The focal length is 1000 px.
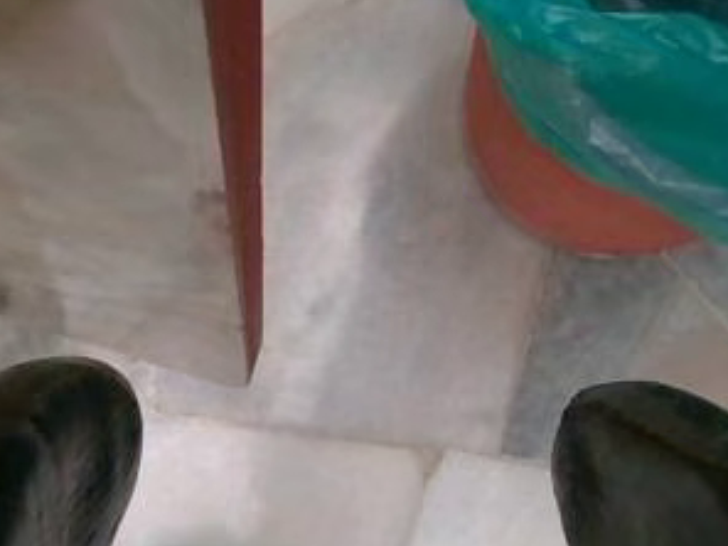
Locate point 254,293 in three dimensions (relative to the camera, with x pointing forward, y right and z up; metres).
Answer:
(0.257, -0.029, -0.006)

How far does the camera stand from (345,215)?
66.6cm

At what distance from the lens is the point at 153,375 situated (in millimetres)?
641

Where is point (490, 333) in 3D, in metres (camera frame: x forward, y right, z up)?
(0.658, 0.081, -0.041)

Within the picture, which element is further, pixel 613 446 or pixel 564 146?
pixel 564 146

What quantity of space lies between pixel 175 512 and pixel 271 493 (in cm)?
6.4

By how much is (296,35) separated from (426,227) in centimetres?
15.9

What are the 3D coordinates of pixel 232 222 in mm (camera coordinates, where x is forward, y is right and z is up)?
(180, -24, 9)

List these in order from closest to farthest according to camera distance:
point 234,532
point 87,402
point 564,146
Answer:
point 87,402
point 564,146
point 234,532

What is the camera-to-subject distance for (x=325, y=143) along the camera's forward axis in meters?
0.67

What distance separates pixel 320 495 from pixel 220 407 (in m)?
0.09

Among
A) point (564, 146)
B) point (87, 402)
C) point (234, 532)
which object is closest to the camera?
point (87, 402)

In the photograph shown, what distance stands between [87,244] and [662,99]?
10.23 inches

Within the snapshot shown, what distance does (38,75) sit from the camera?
0.14 metres

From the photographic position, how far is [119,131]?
153mm

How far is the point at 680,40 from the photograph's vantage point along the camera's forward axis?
0.41 meters

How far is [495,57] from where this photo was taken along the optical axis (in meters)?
0.43

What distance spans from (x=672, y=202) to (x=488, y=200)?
10.30 inches

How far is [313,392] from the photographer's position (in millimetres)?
645

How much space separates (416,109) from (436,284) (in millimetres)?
119

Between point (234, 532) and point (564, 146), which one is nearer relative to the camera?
point (564, 146)

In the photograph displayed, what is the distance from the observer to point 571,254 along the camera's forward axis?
0.67m

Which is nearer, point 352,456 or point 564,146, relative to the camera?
point 564,146
